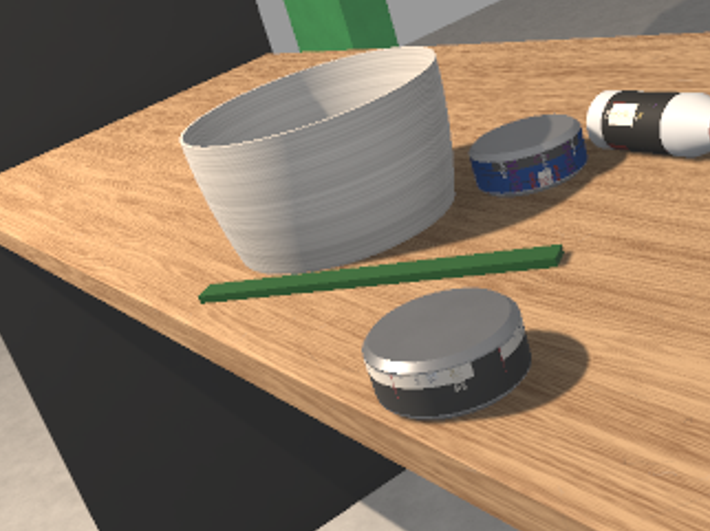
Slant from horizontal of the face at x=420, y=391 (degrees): 90
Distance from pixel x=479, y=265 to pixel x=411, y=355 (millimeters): 161
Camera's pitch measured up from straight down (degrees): 68
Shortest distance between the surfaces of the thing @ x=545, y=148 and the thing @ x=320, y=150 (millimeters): 12
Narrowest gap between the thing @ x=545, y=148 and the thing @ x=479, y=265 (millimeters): 104
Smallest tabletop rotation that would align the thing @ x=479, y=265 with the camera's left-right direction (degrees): 22
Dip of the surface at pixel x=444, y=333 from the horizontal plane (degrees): 0
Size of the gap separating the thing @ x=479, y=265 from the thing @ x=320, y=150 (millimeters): 13
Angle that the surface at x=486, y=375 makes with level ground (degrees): 90
